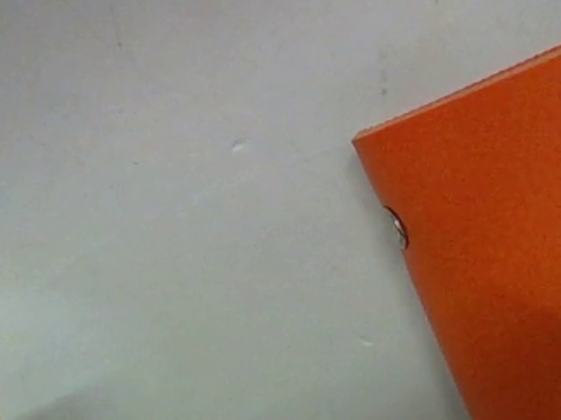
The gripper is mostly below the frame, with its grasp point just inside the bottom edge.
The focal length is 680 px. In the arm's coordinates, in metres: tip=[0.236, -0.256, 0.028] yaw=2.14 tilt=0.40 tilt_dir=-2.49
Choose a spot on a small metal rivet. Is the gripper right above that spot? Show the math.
Small metal rivet: pixel (398, 228)
Where the gripper would land: (337, 380)
Gap right in the image: about 0.010 m
Gap up in the image: about 0.025 m
Image right, in the arm's axes = (cos(yaw), sin(yaw)) = (cos(2.14), sin(2.14)) = (-0.539, 0.842)
Image up, in the arm's axes = (-sin(yaw), cos(yaw)) = (-0.842, -0.539)
Move = gap right * image right + gap up * image up = 0.010 * (-0.539, 0.842) + 0.025 * (-0.842, -0.539) = (-0.026, -0.005) m
Target = tip + move = (0.236, -0.256) + (-0.026, -0.005) = (0.210, -0.261) m
Length of the move = sqrt((-0.026)^2 + (-0.005)^2) = 0.026 m
Lined up (within 0.02 m)? 0.026 >= 0.02, so no
